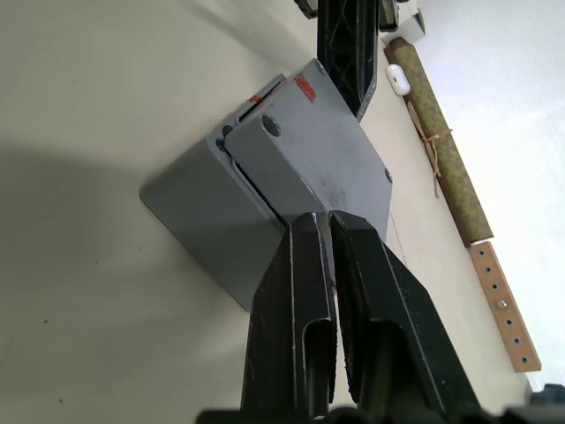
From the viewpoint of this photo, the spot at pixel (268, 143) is 97 mm away.
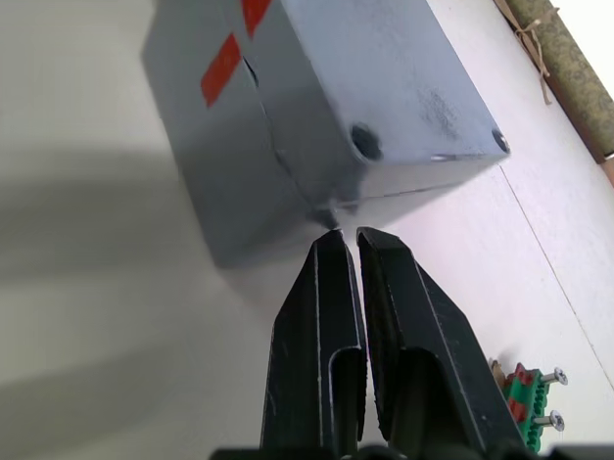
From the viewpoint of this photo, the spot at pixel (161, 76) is 106 mm away.
